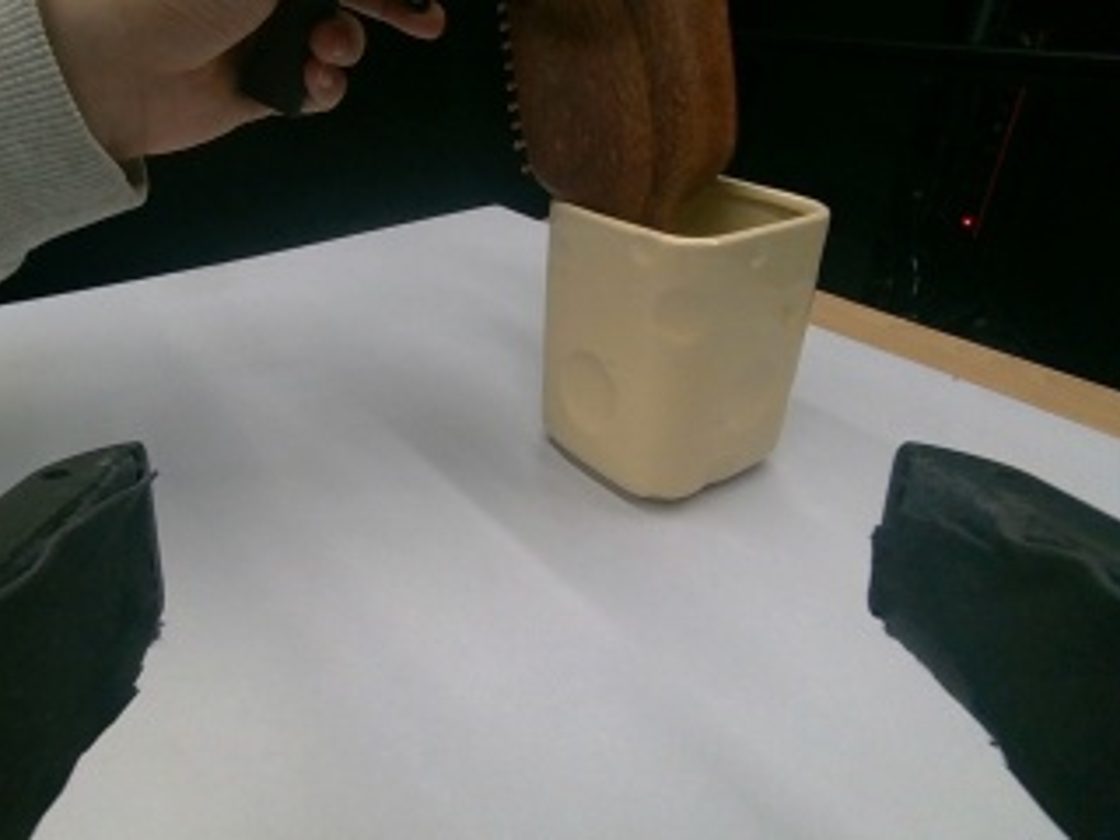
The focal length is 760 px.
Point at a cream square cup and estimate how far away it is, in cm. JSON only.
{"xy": [677, 309], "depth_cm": 25.5}
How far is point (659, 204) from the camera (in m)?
0.274
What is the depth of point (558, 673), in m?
0.233
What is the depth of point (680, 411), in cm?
27.5
